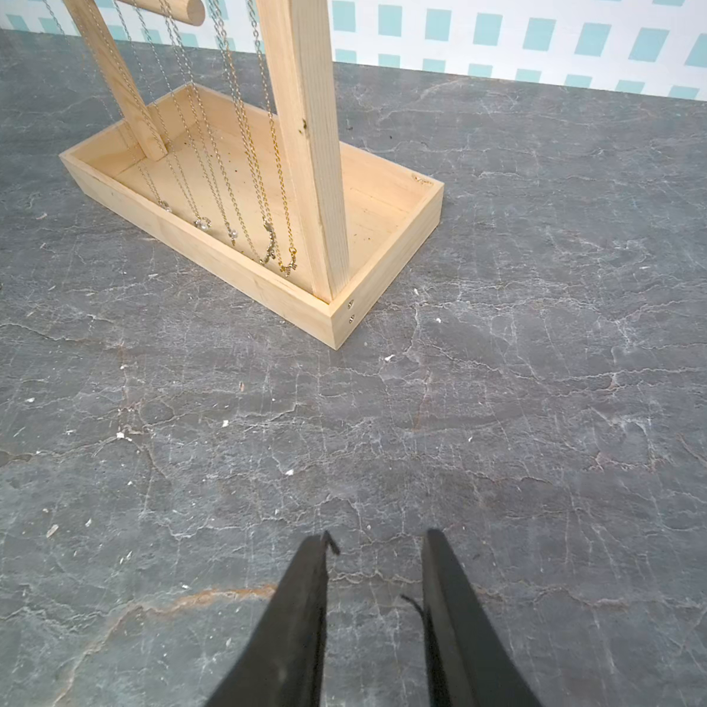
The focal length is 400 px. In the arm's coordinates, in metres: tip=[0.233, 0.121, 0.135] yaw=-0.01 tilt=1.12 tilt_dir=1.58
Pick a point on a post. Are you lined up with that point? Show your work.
Post: at (301, 35)
Spot straight below the gripper: (381, 619)
Error right in the picture ~ -0.030 m
Error up in the picture ~ 0.164 m
Picture right, in the arm's axes = (cos(yaw), sin(yaw)) = (cos(-0.01), sin(-0.01)) = (1.000, -0.010)
Picture up, in the arm's axes = (-sin(yaw), cos(yaw)) = (0.010, 1.000)
Move = error right * picture right + error up * picture up = -0.030 * (1.000, -0.010) + 0.164 * (0.010, 1.000) = (-0.028, 0.164) m
Goal = tip + move = (0.233, 0.121) + (-0.028, 0.164) = (0.205, 0.285) m
Distance to move = sqrt((-0.028)**2 + 0.164**2) = 0.166 m
Lined up (within 0.02 m)? 0.166 >= 0.02, so no
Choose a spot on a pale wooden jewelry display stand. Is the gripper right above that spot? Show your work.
Pale wooden jewelry display stand: at (365, 208)
Spot straight below the gripper: (381, 619)
Error right in the picture ~ -0.015 m
Error up in the picture ~ 0.293 m
Picture right, in the arm's axes = (cos(yaw), sin(yaw)) = (cos(-0.01), sin(-0.01)) = (1.000, -0.010)
Picture up, in the arm's axes = (-sin(yaw), cos(yaw)) = (0.010, 1.000)
Move = error right * picture right + error up * picture up = -0.015 * (1.000, -0.010) + 0.293 * (0.010, 1.000) = (-0.012, 0.293) m
Goal = tip + move = (0.233, 0.121) + (-0.012, 0.293) = (0.221, 0.414) m
Distance to move = sqrt((-0.012)**2 + 0.293**2) = 0.293 m
Lined up (within 0.02 m)? 0.293 >= 0.02, so no
